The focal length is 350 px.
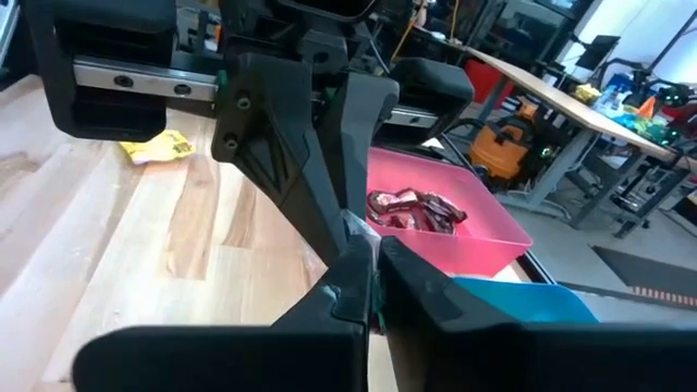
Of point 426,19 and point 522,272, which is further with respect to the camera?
point 426,19

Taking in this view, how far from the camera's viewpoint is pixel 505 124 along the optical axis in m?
3.225

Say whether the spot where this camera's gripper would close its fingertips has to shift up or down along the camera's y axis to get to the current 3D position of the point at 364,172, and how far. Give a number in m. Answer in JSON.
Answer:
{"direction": "up", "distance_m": 0.027}

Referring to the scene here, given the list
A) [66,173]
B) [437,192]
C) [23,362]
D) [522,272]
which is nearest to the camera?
[23,362]

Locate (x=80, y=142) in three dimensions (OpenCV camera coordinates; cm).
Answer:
(-32.0, -6.3, 42.1)

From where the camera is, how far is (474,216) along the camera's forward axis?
1.889ft

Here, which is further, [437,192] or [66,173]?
[437,192]

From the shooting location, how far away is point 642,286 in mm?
2604

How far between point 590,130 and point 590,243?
95.5 centimetres

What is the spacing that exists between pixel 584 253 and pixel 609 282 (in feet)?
1.026

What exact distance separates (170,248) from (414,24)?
12.616 ft

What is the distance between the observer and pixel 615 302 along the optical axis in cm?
229.7

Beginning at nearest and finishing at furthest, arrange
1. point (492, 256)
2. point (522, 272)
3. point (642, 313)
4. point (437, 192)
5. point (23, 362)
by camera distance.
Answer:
point (23, 362), point (492, 256), point (522, 272), point (437, 192), point (642, 313)

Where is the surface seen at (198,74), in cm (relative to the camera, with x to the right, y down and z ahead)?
(-6.0, -4.8, 14.2)

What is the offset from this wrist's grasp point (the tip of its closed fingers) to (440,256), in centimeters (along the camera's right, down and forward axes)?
(10.5, 5.8, 32.9)

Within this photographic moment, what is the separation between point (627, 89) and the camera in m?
3.208

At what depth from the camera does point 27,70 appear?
49.7cm

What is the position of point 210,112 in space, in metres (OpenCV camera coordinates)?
(-0.062, -0.037, 0.161)

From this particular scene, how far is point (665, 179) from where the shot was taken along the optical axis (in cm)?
315.9

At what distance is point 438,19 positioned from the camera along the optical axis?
359.6 cm

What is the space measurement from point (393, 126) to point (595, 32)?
4.731m

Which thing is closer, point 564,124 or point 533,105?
point 564,124

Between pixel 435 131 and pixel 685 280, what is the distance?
404.2 centimetres

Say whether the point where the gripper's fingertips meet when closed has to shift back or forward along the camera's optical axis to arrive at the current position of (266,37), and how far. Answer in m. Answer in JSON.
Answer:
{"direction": "forward", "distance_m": 0.039}

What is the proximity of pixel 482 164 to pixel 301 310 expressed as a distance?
3.431 meters

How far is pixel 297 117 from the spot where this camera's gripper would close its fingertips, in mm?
63

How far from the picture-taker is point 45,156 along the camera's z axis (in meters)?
0.380
